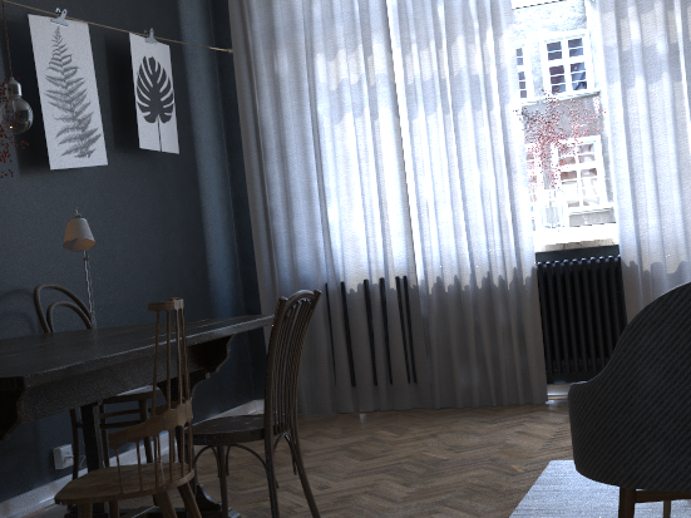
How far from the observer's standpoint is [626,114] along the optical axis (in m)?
5.63

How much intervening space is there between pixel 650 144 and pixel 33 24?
3.03 meters

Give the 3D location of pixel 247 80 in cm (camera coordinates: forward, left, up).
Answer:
(636, 56, 101)

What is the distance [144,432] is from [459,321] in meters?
3.38

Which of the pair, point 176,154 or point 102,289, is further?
point 176,154

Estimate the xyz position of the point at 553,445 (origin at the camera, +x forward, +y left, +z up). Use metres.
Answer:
(4.74, -0.89, -0.80)

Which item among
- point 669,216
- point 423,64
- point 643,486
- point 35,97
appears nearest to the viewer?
point 643,486

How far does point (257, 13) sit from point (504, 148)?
5.33 feet

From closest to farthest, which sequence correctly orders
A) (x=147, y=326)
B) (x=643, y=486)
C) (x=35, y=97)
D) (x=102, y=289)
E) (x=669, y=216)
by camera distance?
(x=643, y=486)
(x=147, y=326)
(x=35, y=97)
(x=102, y=289)
(x=669, y=216)

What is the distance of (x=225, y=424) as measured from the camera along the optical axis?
12.0 feet

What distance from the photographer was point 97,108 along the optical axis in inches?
203

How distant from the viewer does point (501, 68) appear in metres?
5.84

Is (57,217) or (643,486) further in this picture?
(57,217)

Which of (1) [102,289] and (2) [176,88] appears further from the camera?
(2) [176,88]

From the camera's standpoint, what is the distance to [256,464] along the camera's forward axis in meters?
5.01

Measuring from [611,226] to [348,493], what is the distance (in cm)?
258

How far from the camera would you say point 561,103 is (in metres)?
6.17

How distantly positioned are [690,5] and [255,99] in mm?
2384

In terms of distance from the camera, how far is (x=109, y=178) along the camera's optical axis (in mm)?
5371

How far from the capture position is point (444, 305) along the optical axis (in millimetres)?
6041

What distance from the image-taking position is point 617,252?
19.3 feet

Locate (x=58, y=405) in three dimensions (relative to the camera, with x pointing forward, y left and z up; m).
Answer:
(3.10, 0.80, -0.41)

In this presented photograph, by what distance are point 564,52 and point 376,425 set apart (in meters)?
2.29
